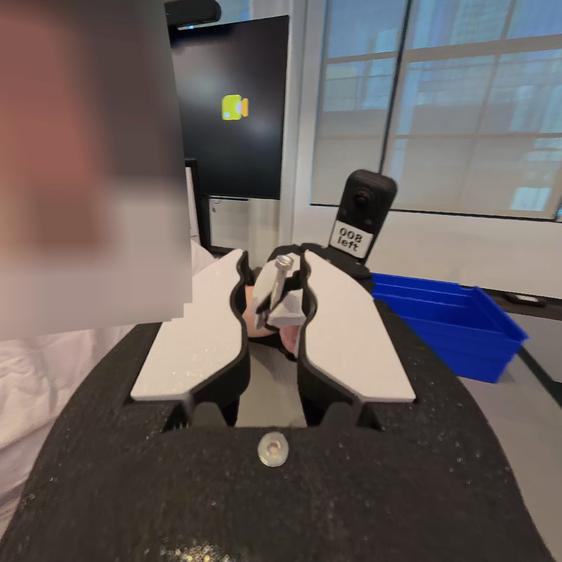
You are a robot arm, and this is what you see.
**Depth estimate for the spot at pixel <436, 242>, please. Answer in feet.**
8.6 feet

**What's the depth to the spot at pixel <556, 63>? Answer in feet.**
6.6 feet

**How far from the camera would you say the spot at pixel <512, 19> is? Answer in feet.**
6.5 feet

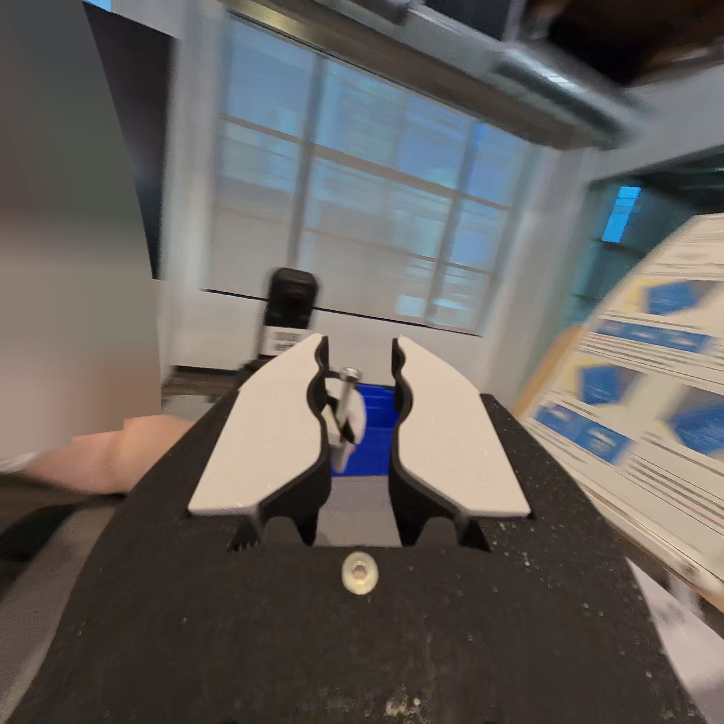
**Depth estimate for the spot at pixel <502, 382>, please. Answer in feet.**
11.3 feet

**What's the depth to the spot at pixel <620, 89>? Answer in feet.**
7.6 feet

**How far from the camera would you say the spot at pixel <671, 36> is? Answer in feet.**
7.2 feet

